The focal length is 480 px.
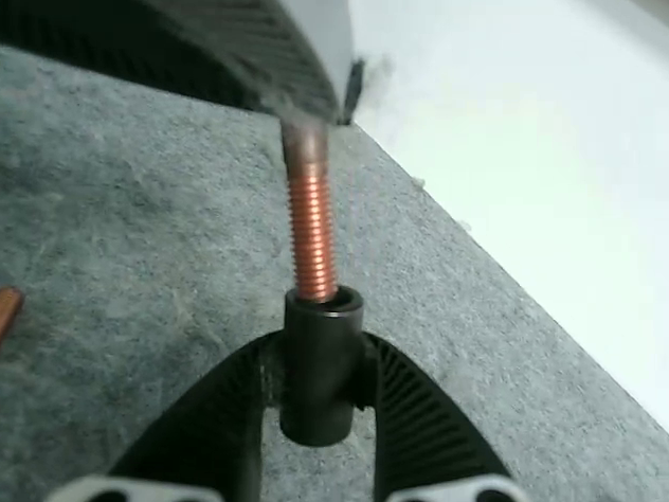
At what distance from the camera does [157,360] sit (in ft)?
0.636

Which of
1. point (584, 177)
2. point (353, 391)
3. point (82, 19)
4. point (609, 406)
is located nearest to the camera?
point (82, 19)

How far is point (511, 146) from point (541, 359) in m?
0.185

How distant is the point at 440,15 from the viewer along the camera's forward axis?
437 mm

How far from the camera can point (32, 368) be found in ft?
0.551

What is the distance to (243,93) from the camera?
0.093 m

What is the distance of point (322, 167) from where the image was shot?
0.347 ft

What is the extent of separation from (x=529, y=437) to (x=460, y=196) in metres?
0.237

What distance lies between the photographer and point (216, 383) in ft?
0.315

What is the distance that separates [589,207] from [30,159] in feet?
1.284

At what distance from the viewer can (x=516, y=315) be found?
1.274ft

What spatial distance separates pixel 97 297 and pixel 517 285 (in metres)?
0.348

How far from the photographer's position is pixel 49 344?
17.7 cm

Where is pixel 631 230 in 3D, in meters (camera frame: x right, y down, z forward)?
(0.238, -0.017, 0.378)

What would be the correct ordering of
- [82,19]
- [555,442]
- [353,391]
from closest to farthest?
1. [82,19]
2. [353,391]
3. [555,442]

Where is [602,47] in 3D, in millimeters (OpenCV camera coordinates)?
(208, -158, 367)

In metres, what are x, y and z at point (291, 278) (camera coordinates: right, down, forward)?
(-0.024, 0.015, 0.272)

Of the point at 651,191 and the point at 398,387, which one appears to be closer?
the point at 398,387

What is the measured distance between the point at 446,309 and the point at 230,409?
267mm

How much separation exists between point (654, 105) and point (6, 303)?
42.0 centimetres

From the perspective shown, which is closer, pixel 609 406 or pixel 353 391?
pixel 353 391

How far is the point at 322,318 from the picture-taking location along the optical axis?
99 mm

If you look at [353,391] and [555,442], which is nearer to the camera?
[353,391]
